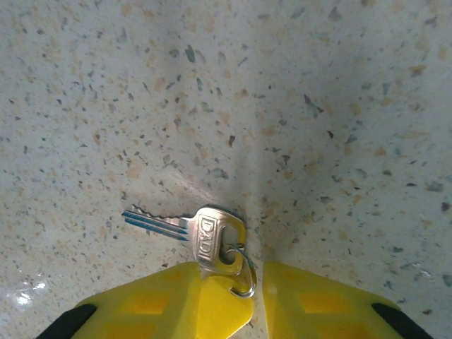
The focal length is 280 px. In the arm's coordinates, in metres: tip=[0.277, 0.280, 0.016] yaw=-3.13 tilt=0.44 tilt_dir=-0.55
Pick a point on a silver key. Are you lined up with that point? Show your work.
Silver key: at (205, 229)
Going straight down, the gripper lands at: (236, 267)
Error right in the image ≈ -0.012 m
Error up in the image ≈ 0.012 m
Image right, in the arm's axes = (cos(yaw), sin(yaw)) = (cos(-3.13), sin(-3.13)) = (-1.000, -0.012)
Image up, in the arm's axes = (-sin(yaw), cos(yaw)) = (0.012, -1.000)
Move = error right * image right + error up * image up = -0.012 * (-1.000, -0.012) + 0.012 * (0.012, -1.000) = (0.012, -0.012) m
Goal = tip + move = (0.277, 0.280) + (0.012, -0.012) = (0.289, 0.268) m
Length of the move = sqrt(0.012^2 + (-0.012)^2) = 0.017 m
Lined up (within 0.02 m)? 0.017 < 0.02, so yes
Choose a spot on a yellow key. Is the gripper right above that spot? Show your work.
Yellow key: at (223, 312)
Going straight down, the gripper lands at: (236, 267)
Error right in the image ≈ -0.004 m
Error up in the image ≈ -0.017 m
Image right, in the arm's axes = (cos(yaw), sin(yaw)) = (cos(-3.13), sin(-3.13)) = (-1.000, -0.012)
Image up, in the arm's axes = (-sin(yaw), cos(yaw)) = (0.012, -1.000)
Move = error right * image right + error up * image up = -0.004 * (-1.000, -0.012) + (-0.017) * (0.012, -1.000) = (0.004, 0.017) m
Goal = tip + move = (0.277, 0.280) + (0.004, 0.017) = (0.281, 0.297) m
Length of the move = sqrt(0.004^2 + 0.017^2) = 0.017 m
Lined up (within 0.02 m)? 0.017 < 0.02, so yes
